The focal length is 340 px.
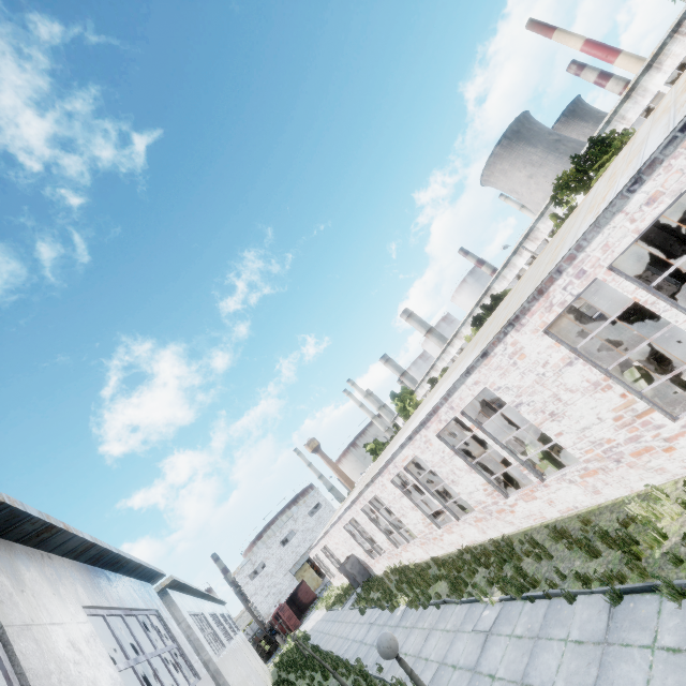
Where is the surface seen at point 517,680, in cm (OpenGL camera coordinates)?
(377, -730, -743)

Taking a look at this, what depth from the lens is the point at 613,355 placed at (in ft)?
33.7

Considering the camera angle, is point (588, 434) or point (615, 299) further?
point (615, 299)

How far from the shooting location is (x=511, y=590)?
925 cm

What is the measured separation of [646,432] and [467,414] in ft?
15.3

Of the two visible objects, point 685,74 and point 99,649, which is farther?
point 685,74

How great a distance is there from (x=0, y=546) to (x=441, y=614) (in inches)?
542

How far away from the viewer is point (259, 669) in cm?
2652

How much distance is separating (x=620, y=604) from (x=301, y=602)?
5279 cm

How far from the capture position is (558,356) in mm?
8273

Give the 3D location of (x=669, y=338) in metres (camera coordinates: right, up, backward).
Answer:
(12.78, 0.19, -13.43)

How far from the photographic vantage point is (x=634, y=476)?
27.9 ft

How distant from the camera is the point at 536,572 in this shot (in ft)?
31.7

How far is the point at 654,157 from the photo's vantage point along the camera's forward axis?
5562 millimetres

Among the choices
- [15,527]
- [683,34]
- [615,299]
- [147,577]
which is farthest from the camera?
[683,34]

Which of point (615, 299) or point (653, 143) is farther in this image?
point (615, 299)

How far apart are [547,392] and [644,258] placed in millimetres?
12345

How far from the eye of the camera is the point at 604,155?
18.6 m

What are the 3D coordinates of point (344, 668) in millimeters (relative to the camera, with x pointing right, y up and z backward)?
(77, -15679, -16531)

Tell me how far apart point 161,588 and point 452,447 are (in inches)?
471

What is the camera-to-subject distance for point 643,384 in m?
9.55

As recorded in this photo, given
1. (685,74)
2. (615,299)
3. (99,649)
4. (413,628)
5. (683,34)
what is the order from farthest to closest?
(683,34), (615,299), (413,628), (685,74), (99,649)

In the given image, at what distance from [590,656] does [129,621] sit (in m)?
12.0
